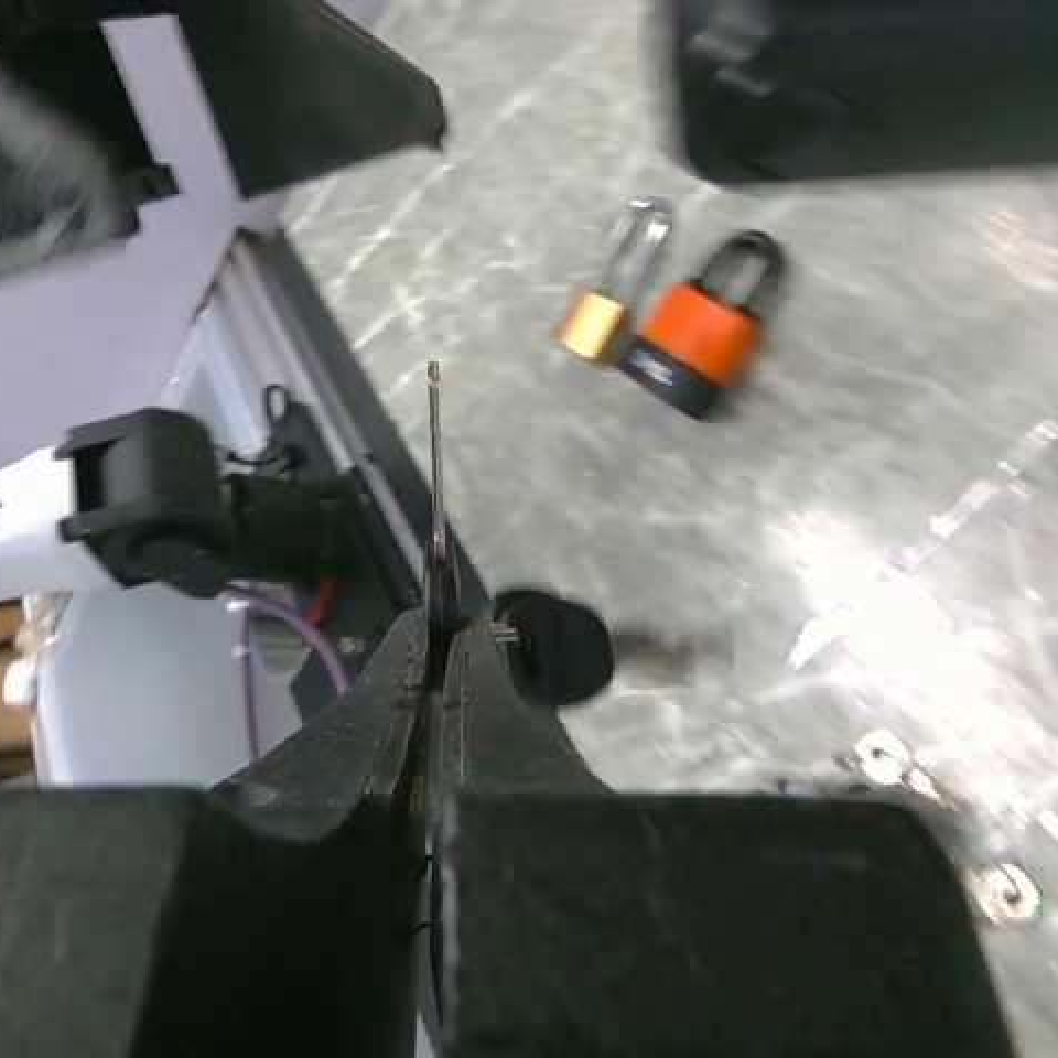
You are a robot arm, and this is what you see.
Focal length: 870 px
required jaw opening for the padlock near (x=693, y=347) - 4.1 centimetres
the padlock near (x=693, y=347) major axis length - 7.3 centimetres
